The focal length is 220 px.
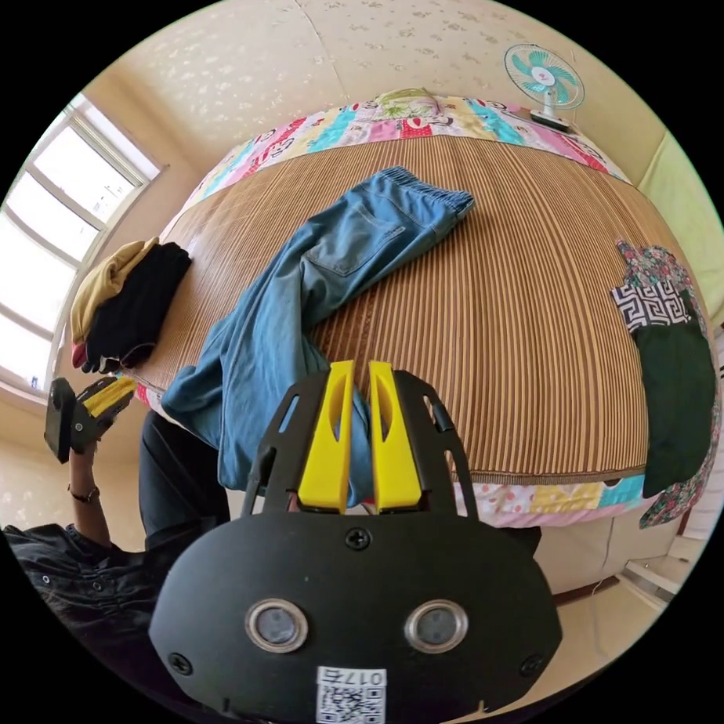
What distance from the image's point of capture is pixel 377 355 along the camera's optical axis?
0.948 feet

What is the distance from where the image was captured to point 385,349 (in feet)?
0.95

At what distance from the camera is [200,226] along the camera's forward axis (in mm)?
649

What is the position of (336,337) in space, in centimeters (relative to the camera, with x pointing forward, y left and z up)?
(31.1, 3.6, 3.5)

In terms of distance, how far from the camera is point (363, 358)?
29.2 cm

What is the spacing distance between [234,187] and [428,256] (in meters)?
0.95

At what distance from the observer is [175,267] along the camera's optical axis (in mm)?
525

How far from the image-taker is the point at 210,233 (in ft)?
1.95

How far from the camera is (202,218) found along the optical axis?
0.68m

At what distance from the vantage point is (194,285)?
0.52 m

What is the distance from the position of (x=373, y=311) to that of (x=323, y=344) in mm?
86

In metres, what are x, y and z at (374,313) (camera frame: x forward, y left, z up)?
(0.307, -0.017, 0.069)

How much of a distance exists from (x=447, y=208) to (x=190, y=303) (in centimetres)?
65.9

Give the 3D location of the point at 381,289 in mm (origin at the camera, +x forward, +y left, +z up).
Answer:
(315, -28, 107)

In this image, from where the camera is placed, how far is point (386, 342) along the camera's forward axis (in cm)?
29.3

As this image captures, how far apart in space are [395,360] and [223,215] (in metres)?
0.83
